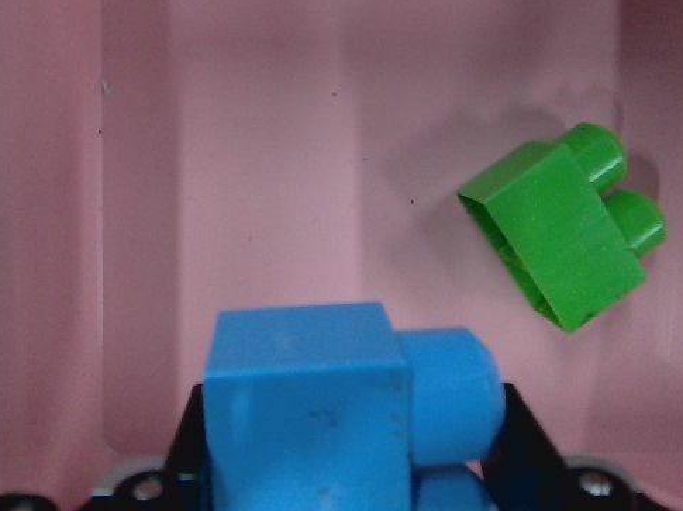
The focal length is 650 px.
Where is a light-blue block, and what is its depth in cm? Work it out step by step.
Pixel: (304, 383)
Endpoints: (206, 409), (409, 406)
Span in pixels = sqrt((409 - 206)^2 + (409 - 406)^2) = 203 px
Physical span: about 4.0 cm
Depth = focal length * physical span / span in pixels = 650 * 4.0 / 203 = 12.8 cm
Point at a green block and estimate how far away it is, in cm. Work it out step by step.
Pixel: (571, 244)
Endpoints: (523, 146), (623, 296)
Span in pixels = sqrt((623 - 523)^2 + (296 - 146)^2) = 180 px
Physical span: about 6.8 cm
Depth = focal length * physical span / span in pixels = 650 * 6.8 / 180 = 24.6 cm
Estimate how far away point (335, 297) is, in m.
0.276
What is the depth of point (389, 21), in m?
0.261
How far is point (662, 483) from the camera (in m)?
0.293
